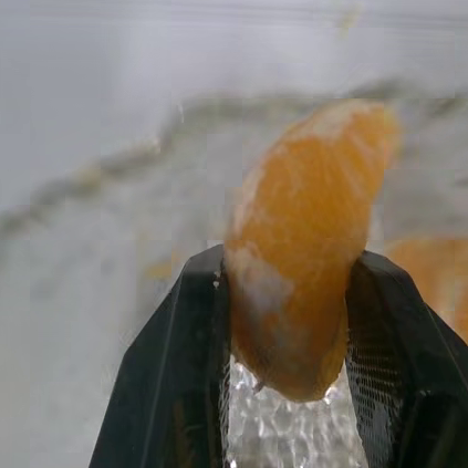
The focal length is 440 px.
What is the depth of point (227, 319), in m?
0.078
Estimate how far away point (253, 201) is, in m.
0.082
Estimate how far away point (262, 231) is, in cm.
8.0
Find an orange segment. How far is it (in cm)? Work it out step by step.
Pixel: (298, 234)
Edge pixels: (231, 226), (356, 257)
Span in the image = √((356 − 231)² + (257 − 226)²) = 129 px
Real span ≈ 2.4 cm
Distance = focal length × real span / span in the image = 440 × 2.4 / 129 = 8.2 cm
